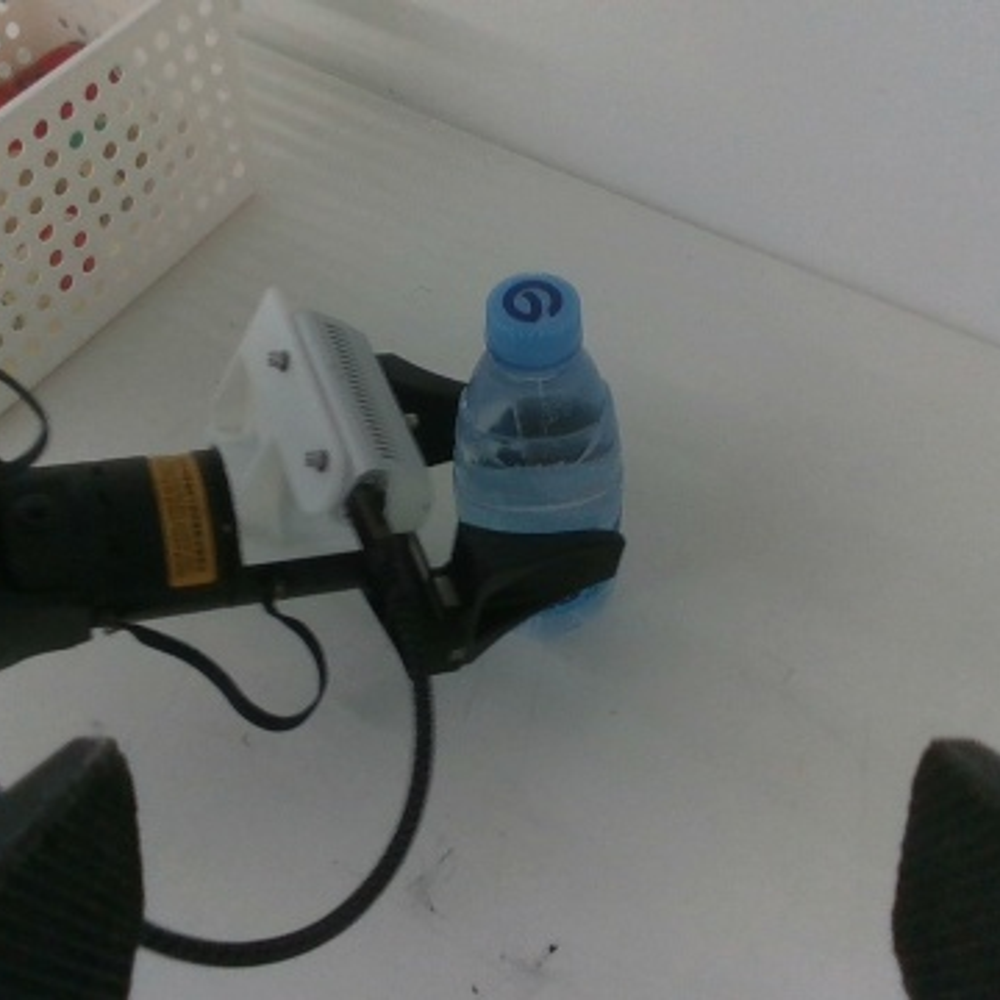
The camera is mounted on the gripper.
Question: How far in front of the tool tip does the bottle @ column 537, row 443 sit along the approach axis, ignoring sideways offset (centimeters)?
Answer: 31.4 centimetres.

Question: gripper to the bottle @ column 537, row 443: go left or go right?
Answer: Right.

